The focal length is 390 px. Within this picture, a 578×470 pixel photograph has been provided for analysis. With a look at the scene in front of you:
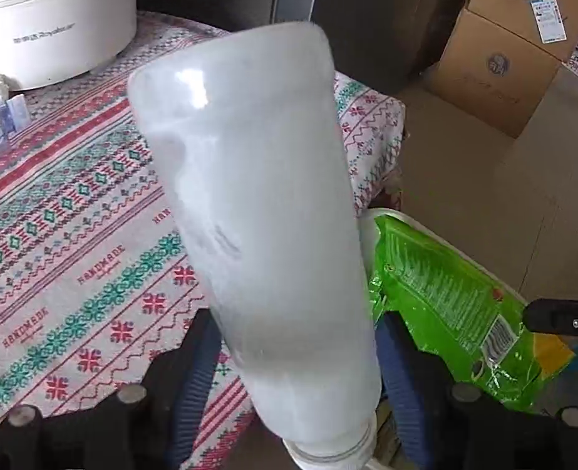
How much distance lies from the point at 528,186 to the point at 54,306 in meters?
1.049

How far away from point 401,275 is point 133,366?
19.7 centimetres

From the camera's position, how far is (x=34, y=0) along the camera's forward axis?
0.245m

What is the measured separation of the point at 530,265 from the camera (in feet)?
2.347

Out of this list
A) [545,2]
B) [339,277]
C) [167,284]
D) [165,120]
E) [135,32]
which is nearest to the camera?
[165,120]

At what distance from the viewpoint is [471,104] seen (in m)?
1.006

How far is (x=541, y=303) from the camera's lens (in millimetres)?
187

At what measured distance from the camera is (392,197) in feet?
1.516

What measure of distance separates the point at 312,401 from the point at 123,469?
6.8cm

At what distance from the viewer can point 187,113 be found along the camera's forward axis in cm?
7.8

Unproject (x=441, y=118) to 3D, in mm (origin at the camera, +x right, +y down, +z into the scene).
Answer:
(425, -325, 983)

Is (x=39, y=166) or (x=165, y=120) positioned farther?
(x=39, y=166)

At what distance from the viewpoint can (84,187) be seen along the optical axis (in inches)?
10.81

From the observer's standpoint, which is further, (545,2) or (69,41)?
(545,2)

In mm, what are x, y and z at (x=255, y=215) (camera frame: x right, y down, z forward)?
(-8, -5, 91)

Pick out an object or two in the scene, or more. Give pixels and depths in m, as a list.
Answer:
- frosted white bottle [250, 217]: 0.091 m
- white pot [44, 10]: 0.260 m

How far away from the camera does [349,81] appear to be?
387 mm

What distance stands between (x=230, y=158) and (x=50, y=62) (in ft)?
1.169
